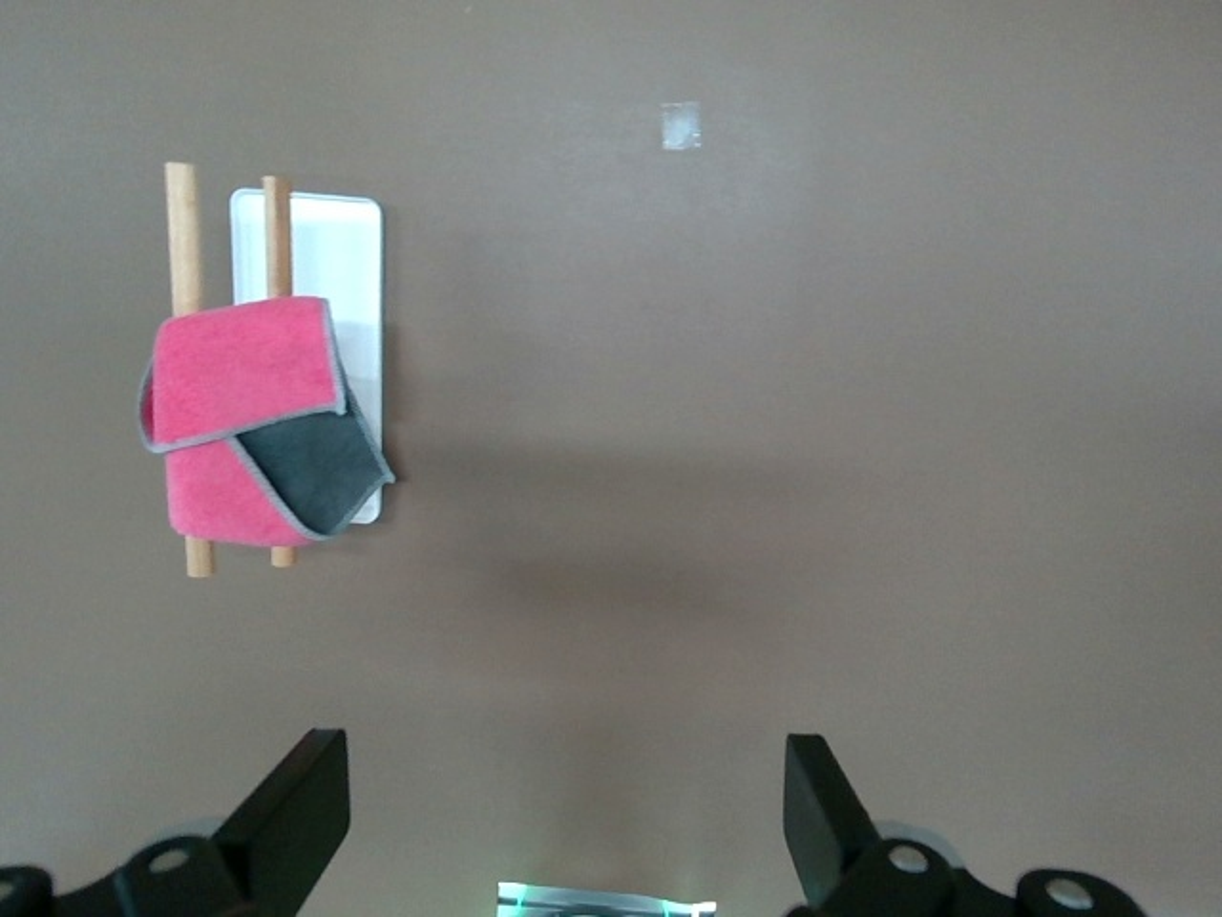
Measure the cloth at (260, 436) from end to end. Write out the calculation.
Real span: about 14.7 cm
Opposite edges: (219, 309), (296, 545)
Apparent span = sqrt((296 - 219)^2 + (545 - 309)^2) = 248 px
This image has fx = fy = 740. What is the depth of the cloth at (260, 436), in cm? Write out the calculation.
Depth = focal length * real span / apparent span = 740 * 14.7 / 248 = 43.9 cm
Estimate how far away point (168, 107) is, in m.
0.512
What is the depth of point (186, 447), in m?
0.425
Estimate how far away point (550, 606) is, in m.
0.592
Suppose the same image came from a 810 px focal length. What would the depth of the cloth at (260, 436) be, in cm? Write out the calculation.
Depth = focal length * real span / apparent span = 810 * 14.7 / 248 = 48.0 cm
